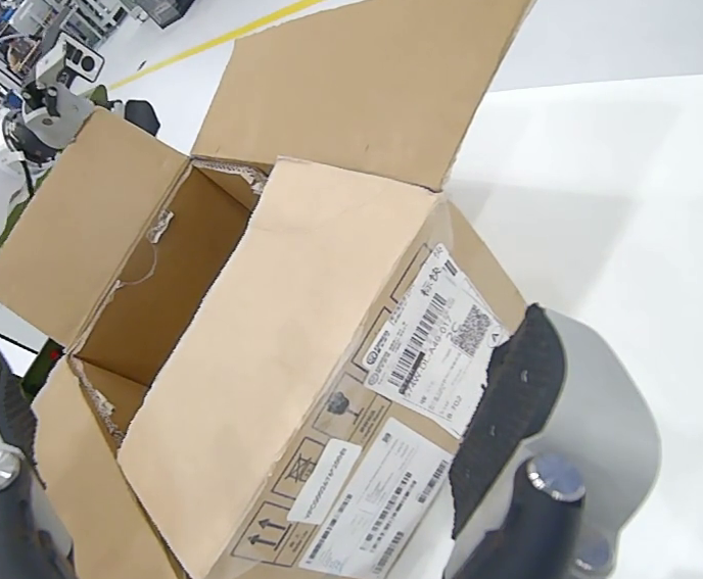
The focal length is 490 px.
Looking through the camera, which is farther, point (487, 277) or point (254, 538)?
point (487, 277)

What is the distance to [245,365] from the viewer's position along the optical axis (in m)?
0.268

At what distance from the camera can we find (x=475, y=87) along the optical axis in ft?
0.841

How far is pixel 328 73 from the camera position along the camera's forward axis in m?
0.338

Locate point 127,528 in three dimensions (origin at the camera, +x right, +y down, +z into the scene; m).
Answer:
(-0.132, 0.141, 0.261)

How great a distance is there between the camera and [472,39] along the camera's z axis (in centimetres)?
26.5

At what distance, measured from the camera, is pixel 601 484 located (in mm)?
81

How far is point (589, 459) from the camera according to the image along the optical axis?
0.266 feet

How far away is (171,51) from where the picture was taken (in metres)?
3.825

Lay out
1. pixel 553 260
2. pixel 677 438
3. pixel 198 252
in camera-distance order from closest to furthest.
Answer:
pixel 677 438 → pixel 553 260 → pixel 198 252

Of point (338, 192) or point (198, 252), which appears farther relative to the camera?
point (198, 252)

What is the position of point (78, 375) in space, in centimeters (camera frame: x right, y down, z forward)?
(-24.6, 7.7, 40.1)

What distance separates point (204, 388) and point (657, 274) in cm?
29.4

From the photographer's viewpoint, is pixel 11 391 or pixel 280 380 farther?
pixel 280 380

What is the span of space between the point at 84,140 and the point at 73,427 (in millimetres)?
288

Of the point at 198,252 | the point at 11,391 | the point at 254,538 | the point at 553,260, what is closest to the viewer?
the point at 11,391

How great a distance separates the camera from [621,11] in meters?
1.357

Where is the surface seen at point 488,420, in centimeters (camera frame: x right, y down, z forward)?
(2.5, 2.4, 9.3)

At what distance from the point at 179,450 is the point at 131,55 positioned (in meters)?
5.040

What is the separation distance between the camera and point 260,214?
31.4 centimetres

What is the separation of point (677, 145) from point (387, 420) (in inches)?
11.33

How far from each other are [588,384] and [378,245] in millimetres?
177

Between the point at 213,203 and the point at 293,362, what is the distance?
0.955 ft
